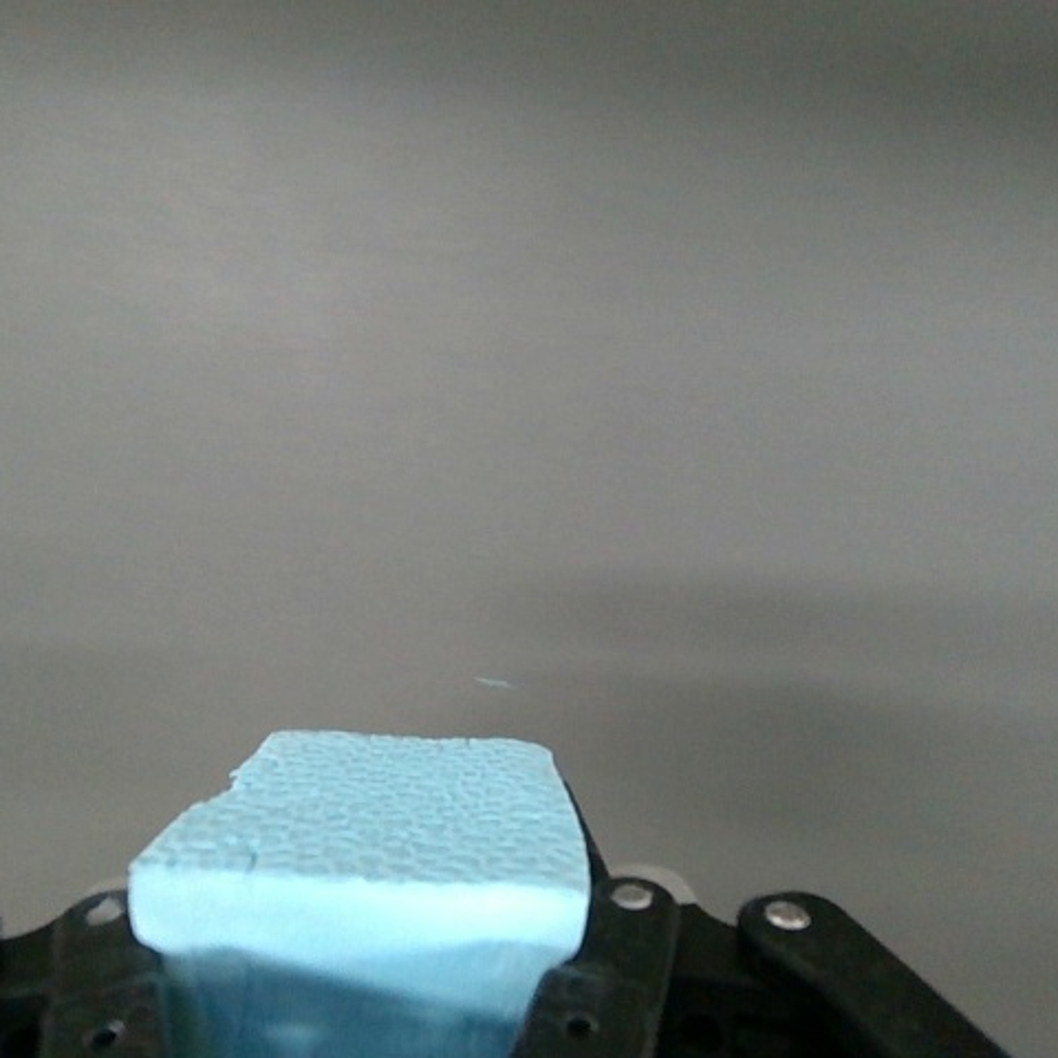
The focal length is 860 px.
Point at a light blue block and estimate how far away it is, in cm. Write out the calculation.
Position in the image: (378, 893)
Edges: (131, 894), (589, 894)
Apparent size = 589 - 131 = 458 px
True size ≈ 5.8 cm
Distance from the camera = focal length × true size / apparent size = 860 × 5.8 / 458 = 10.9 cm
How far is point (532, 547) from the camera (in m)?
0.406
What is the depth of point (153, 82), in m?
0.383
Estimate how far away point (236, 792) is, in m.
0.130
